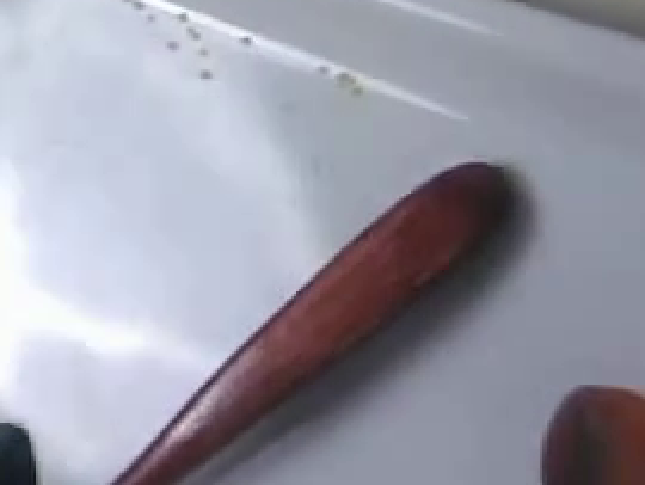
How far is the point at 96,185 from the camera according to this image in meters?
0.230

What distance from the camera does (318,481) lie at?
204mm

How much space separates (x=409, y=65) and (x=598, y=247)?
43 millimetres

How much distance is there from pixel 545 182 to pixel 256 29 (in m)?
0.061

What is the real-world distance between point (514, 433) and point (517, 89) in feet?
0.175

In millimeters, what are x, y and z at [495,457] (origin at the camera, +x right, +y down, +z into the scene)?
(27, 34, 187)

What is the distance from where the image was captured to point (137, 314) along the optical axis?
0.738 feet

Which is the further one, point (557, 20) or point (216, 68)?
point (216, 68)

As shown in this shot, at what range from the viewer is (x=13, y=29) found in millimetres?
242

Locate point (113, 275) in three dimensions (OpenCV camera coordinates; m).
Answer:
(-0.041, 0.006, 0.228)

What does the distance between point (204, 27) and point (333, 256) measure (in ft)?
0.166

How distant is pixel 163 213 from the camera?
0.728ft

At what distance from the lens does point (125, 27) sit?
0.742 ft

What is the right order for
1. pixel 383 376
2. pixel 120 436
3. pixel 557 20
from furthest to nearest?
pixel 120 436
pixel 383 376
pixel 557 20

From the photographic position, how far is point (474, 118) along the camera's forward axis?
0.615 feet

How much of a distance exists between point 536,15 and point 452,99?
0.022 m

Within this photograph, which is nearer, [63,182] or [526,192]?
[526,192]

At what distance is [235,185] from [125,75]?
0.034 metres

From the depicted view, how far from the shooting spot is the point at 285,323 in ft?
0.637

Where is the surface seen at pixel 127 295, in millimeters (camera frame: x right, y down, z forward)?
(-37, 10, 226)

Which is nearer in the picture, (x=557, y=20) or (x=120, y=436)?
(x=557, y=20)

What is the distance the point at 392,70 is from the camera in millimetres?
195

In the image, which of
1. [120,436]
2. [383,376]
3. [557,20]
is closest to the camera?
[557,20]
